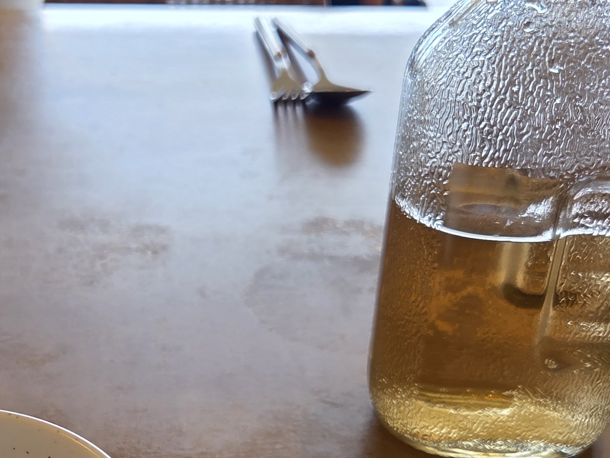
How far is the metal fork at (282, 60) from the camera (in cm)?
74.8
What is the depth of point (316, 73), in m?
0.738
